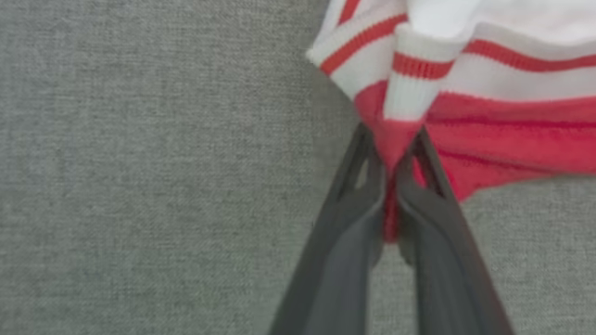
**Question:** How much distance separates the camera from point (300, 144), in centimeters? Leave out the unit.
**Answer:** 14.2

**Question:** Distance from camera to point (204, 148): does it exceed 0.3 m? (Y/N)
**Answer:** N

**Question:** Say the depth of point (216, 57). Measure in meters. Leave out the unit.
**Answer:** 0.141

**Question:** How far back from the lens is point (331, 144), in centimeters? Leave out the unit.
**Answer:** 14.2

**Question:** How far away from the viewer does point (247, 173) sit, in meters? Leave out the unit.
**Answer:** 0.142

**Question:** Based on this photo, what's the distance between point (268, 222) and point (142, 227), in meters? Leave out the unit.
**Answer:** 0.036

